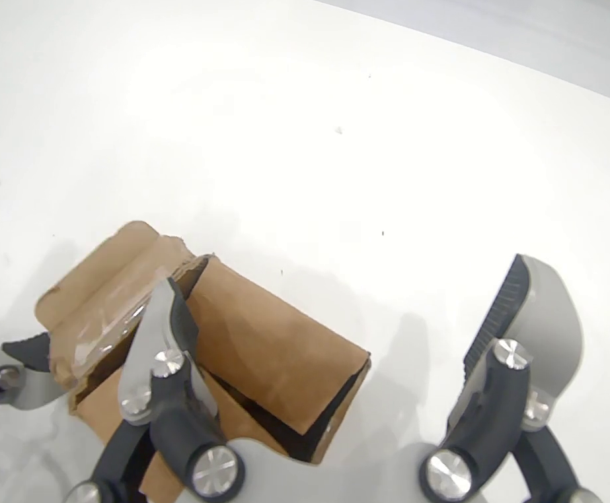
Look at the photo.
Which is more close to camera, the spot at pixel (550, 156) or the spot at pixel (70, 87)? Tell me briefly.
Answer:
The spot at pixel (550, 156), by the look of it.
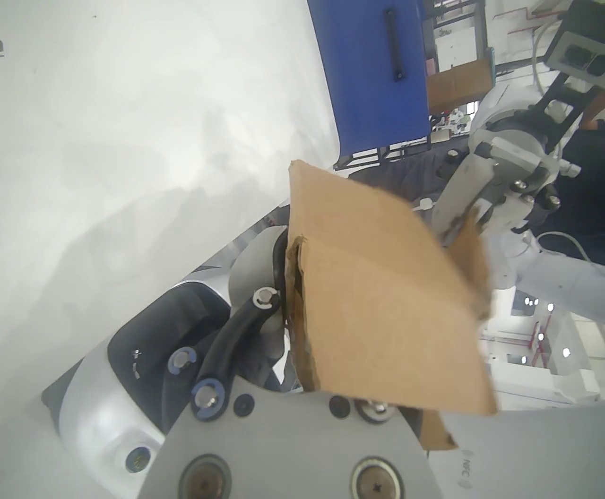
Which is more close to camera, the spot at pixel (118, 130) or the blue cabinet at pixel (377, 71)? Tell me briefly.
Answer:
The spot at pixel (118, 130), by the look of it.
